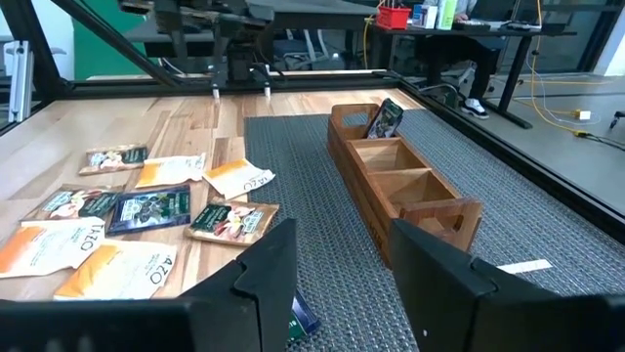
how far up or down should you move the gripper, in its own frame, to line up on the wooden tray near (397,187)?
71mm down
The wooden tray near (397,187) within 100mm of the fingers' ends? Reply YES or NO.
NO
